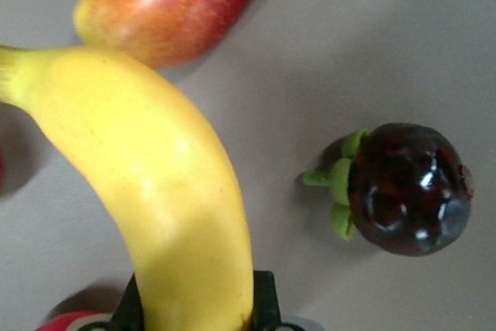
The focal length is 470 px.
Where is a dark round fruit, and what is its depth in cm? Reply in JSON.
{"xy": [410, 185], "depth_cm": 19.9}
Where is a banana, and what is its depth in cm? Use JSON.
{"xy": [149, 152], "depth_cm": 12.2}
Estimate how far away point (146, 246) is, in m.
0.125
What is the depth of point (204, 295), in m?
0.125
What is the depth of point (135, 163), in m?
0.122
